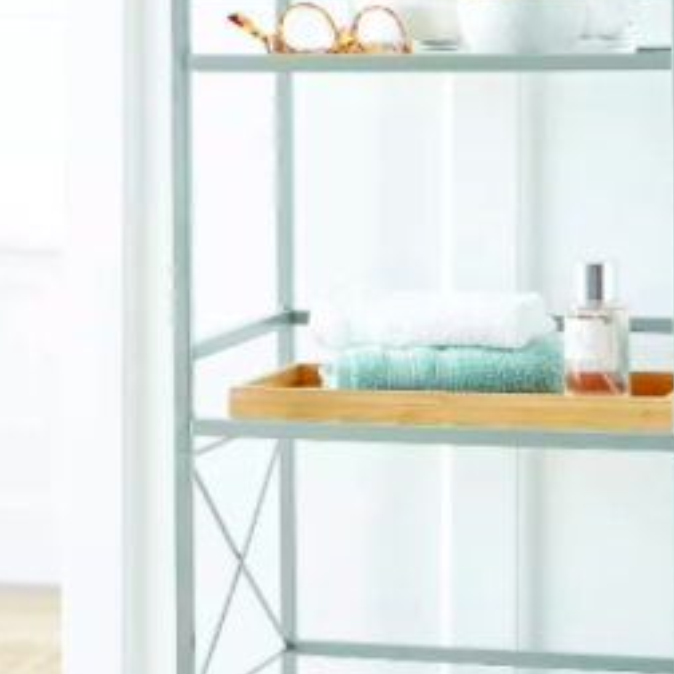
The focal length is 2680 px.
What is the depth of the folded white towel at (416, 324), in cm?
217.6
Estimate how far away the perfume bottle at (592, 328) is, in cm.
213.5
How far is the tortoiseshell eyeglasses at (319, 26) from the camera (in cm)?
215.2
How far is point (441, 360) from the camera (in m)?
2.152
